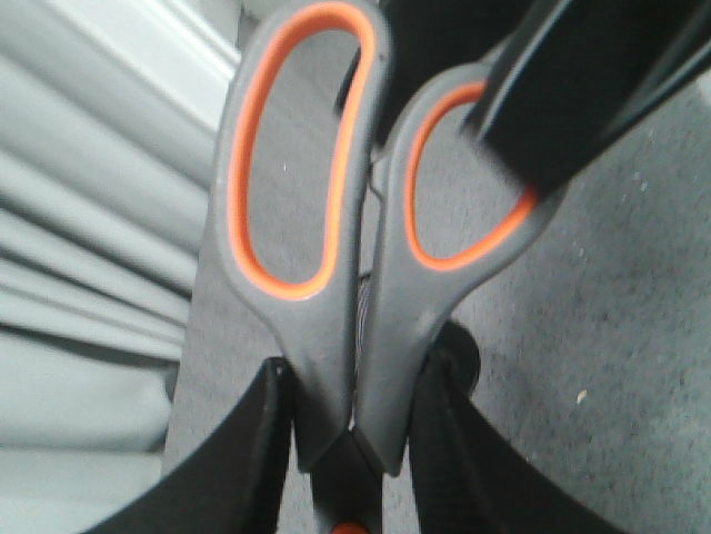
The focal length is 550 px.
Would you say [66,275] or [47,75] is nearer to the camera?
[66,275]

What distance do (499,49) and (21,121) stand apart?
647 mm

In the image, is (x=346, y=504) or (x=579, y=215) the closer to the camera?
(x=346, y=504)

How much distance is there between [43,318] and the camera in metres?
0.561

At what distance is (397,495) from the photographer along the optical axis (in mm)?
417

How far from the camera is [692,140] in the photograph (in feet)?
1.352

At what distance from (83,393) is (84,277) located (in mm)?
129

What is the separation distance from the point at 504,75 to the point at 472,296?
377 mm

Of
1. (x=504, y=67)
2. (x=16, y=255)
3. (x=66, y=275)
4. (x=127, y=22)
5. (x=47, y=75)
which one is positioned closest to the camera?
(x=504, y=67)

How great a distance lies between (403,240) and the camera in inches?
4.09

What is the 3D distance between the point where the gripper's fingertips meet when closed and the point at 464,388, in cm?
32.0

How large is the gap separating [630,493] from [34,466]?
1.559 ft

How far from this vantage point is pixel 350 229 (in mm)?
104

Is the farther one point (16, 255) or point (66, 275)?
point (66, 275)

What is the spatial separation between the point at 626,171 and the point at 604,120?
0.378 metres

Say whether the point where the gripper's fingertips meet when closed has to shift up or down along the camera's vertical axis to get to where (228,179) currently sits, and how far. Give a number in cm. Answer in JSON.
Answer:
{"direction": "up", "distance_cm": 4.6}

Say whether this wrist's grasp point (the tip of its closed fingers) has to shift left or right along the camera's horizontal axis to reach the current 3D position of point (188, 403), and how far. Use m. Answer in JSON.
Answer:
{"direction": "left", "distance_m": 0.186}

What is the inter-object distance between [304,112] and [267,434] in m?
0.714

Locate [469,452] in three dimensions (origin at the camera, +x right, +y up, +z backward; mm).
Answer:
(16, -30, -79)

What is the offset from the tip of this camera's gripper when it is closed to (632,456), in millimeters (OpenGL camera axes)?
(170, -97, -223)

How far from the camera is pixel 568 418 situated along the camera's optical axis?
37.1cm

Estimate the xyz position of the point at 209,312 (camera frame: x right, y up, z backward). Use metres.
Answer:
(-0.179, -0.082, -0.671)

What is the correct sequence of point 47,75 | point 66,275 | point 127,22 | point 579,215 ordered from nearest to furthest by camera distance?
1. point 579,215
2. point 66,275
3. point 47,75
4. point 127,22

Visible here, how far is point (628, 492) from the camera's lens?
33.2cm

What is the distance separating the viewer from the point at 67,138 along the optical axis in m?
0.667

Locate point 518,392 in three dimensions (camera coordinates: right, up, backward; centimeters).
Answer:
(11.8, -10.7, -40.0)

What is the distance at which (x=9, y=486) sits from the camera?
45.5 cm
